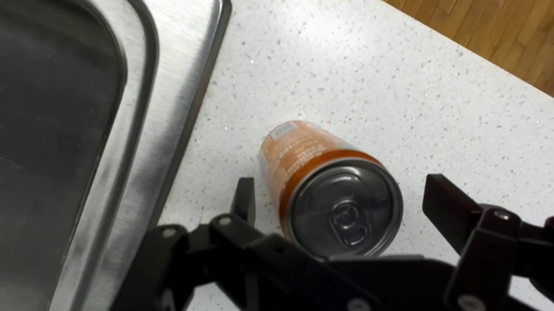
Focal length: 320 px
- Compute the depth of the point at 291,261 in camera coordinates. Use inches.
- That's 3.5 inches.
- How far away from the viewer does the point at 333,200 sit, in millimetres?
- I'd estimate 153 millimetres.
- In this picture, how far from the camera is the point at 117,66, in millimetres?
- Somewhere near 221 millimetres.
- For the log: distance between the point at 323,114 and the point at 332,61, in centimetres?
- Close to 4.2 centimetres.
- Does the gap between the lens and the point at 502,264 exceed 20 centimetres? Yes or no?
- no
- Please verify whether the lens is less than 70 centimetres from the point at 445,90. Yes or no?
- yes
